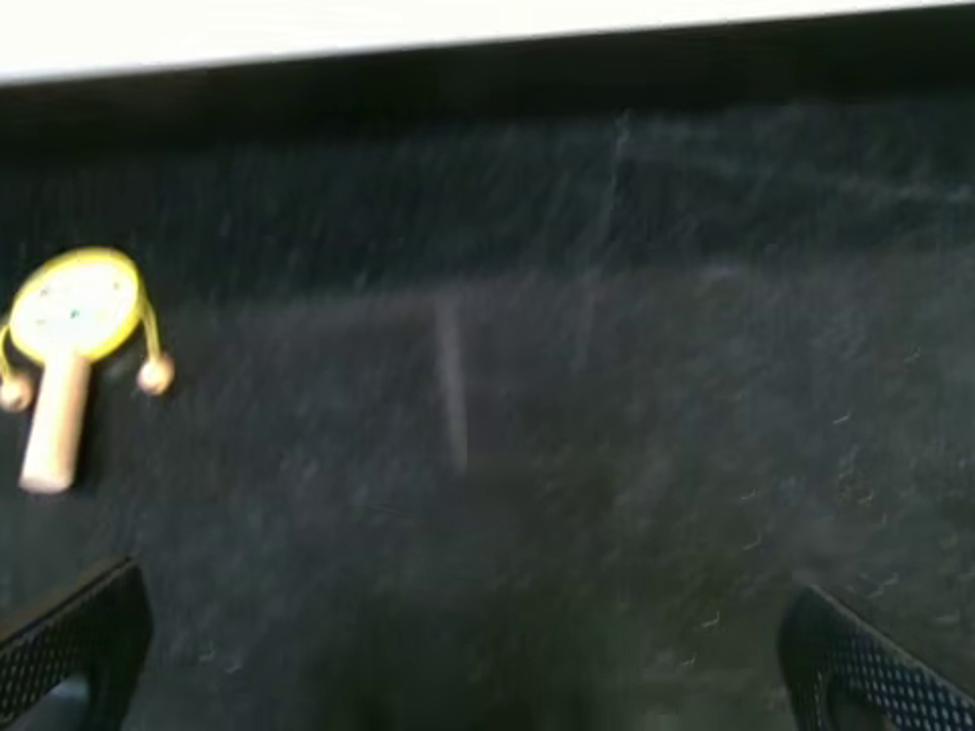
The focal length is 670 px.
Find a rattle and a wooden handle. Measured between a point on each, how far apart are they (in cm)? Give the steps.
Rattle: pixel (82, 305), depth ≈ 25.7 cm
Wooden handle: pixel (63, 386), depth ≈ 23.9 cm
Offset in the image plane ≈ 3.1 cm
Depth offset = 25.7 − 23.9 = 1.8 cm
Straight-line distance = √(offset in the image plane² + depth offset²) = √(3.1² + 1.8²) = 3.6 cm
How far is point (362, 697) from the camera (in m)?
0.20
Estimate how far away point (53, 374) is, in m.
0.24
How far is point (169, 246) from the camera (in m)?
0.29
